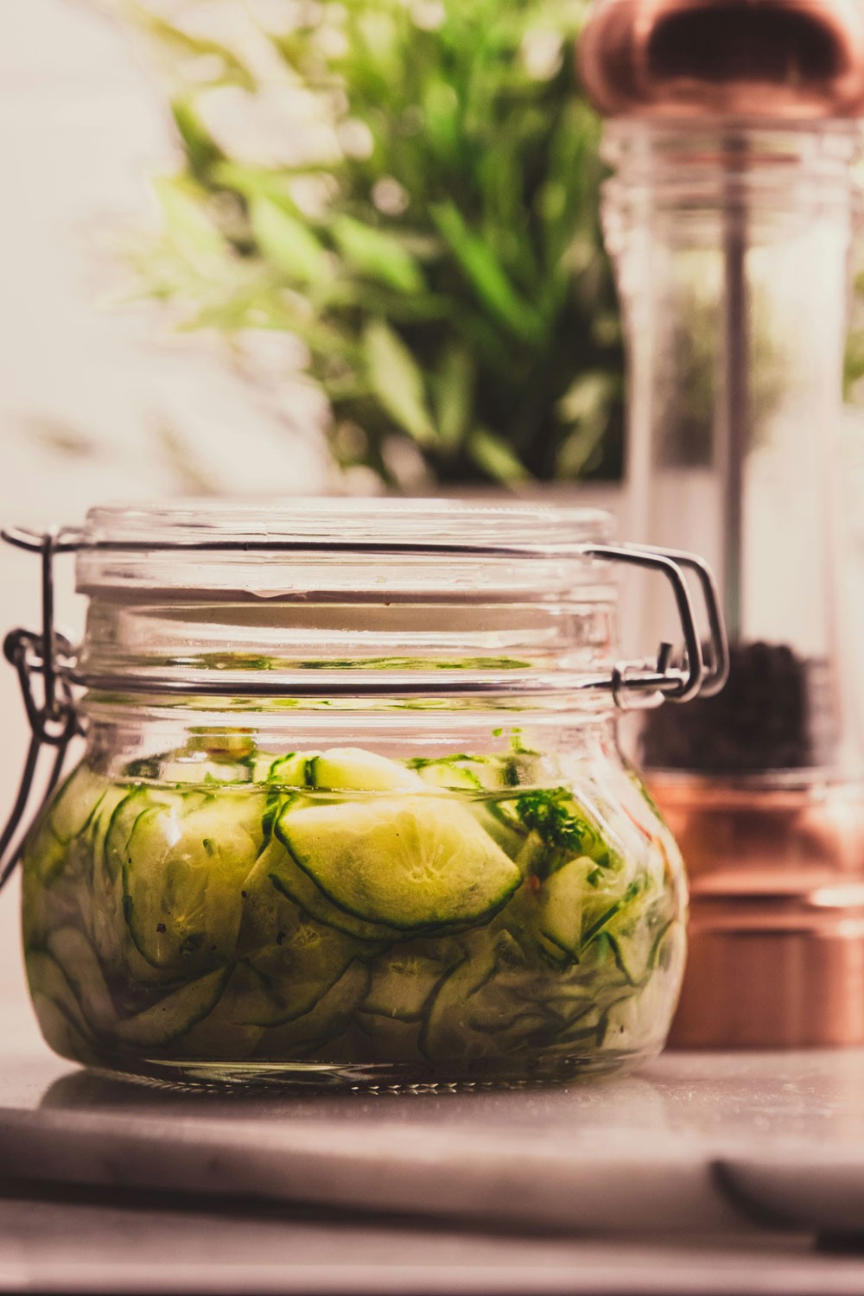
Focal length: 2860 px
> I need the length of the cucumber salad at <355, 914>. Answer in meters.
0.115
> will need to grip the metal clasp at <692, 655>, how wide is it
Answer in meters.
0.029
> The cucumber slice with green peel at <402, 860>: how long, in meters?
0.042
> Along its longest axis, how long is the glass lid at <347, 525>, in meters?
0.096
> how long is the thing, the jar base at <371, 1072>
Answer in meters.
0.099
